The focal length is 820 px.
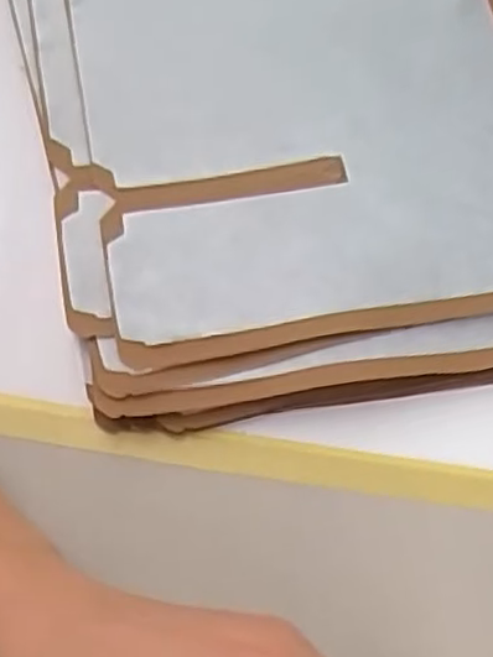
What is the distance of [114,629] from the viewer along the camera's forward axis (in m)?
0.195

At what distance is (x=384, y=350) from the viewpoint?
0.297 m

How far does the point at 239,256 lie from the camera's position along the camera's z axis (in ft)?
1.028

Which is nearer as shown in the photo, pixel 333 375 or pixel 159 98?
pixel 333 375

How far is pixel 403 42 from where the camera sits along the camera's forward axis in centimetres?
36.2

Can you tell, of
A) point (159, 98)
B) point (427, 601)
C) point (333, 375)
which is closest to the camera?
point (427, 601)

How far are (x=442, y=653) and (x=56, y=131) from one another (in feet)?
0.800

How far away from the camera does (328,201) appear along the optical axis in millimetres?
328

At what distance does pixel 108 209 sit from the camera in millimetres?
327

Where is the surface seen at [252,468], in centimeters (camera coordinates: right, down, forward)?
(0.2, 5.0, 28.8)

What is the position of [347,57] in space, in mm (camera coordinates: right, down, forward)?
(43, -115, 365)

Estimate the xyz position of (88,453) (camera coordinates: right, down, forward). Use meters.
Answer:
(-0.056, 0.045, 0.289)

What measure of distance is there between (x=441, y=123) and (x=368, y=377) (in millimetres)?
114

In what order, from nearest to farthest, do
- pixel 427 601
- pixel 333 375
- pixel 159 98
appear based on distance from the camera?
pixel 427 601, pixel 333 375, pixel 159 98

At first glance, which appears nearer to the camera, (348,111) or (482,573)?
(482,573)

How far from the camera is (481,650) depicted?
0.260 meters

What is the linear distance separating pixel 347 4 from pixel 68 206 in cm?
15.8

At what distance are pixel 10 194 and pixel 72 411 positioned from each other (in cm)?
9.5

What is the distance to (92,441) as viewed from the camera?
11.55 inches

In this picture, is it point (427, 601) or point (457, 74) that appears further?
point (457, 74)

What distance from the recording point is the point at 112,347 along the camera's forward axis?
29.5 cm

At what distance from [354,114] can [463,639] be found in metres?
0.211

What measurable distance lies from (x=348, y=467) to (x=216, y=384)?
56 millimetres
